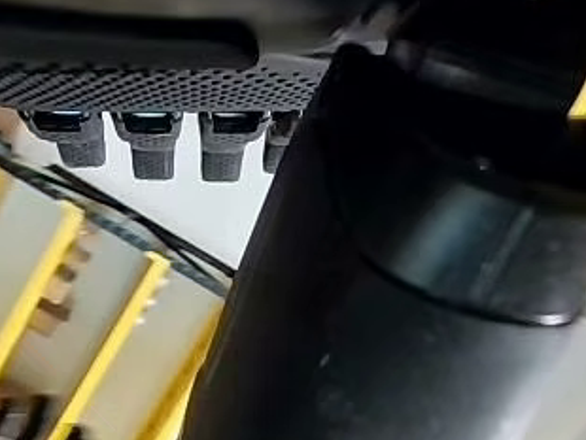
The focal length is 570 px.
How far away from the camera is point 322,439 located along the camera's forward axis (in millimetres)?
77

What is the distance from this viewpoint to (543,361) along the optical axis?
0.070 metres

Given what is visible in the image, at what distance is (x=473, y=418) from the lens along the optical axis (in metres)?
0.071

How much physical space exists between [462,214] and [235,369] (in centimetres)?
3.8

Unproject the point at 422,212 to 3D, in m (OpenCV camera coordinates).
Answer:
(0.013, -0.001, 0.064)

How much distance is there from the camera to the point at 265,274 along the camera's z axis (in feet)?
0.247

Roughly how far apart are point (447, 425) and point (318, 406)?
0.015 meters

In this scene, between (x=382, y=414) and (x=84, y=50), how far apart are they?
0.057 meters

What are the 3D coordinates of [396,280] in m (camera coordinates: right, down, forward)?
(0.011, 0.007, 0.067)

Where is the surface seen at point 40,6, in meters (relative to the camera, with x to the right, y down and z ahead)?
(-0.027, -0.023, 0.058)

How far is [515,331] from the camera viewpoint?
0.066 metres

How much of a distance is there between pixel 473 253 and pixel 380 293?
11 millimetres

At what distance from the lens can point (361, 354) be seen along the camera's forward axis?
7.2 centimetres

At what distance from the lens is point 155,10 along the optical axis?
0.060 metres

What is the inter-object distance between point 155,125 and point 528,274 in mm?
92

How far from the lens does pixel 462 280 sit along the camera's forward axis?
0.065 meters

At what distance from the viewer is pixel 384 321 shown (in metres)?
0.070
